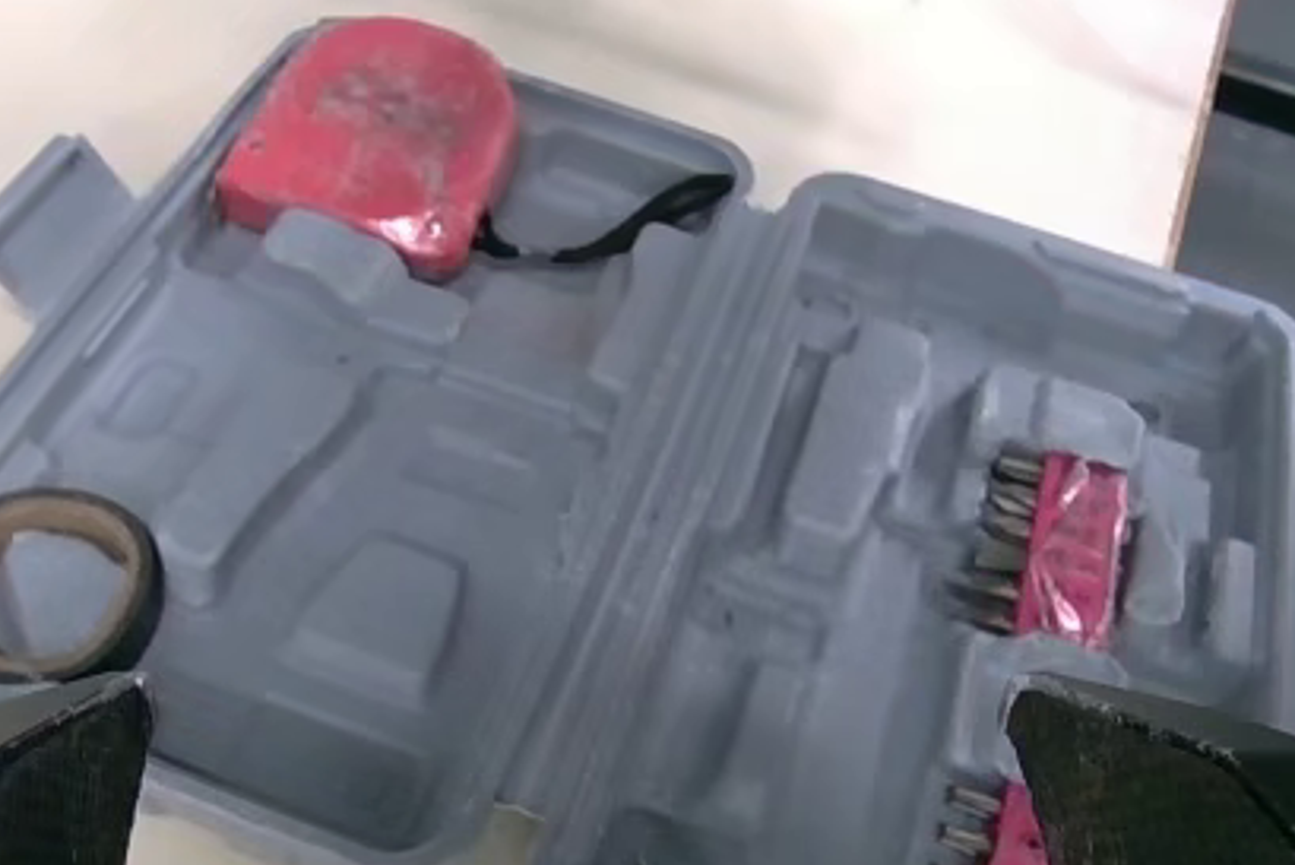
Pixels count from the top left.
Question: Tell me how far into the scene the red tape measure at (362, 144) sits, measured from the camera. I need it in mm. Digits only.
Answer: 283

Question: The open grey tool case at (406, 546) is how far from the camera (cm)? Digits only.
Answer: 23.7

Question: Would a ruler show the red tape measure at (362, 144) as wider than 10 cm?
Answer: no

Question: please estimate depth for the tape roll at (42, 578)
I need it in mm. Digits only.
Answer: 227

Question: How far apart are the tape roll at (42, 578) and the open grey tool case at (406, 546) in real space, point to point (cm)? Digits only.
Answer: 6.7

